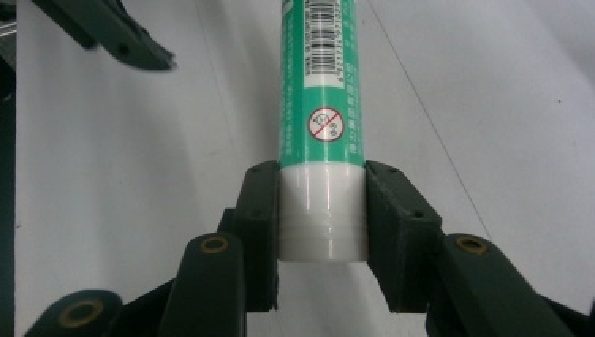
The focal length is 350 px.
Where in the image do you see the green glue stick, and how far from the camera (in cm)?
(320, 100), 8.1 cm

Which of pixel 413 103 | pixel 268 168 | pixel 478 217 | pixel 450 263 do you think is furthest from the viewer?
pixel 413 103

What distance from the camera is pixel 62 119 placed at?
0.17m

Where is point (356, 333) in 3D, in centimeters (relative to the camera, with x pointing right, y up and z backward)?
(2.3, -6.4, -13.3)

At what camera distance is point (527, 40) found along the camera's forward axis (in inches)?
6.81

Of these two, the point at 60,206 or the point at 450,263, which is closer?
the point at 450,263

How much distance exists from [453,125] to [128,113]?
0.16 m

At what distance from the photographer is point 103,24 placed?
0.264ft

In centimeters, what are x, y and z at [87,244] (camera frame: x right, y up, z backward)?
(-9.4, -3.4, -15.1)

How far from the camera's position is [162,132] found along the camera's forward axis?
6.62 inches

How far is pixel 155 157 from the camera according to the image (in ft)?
0.54

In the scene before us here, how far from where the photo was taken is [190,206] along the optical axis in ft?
0.51

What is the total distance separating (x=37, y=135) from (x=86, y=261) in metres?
0.07

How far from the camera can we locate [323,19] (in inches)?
3.44

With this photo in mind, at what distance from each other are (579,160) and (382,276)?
0.427 ft

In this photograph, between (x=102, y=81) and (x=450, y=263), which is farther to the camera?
(x=102, y=81)

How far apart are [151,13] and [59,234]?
12.9 centimetres

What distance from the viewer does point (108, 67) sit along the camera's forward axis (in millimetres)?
183
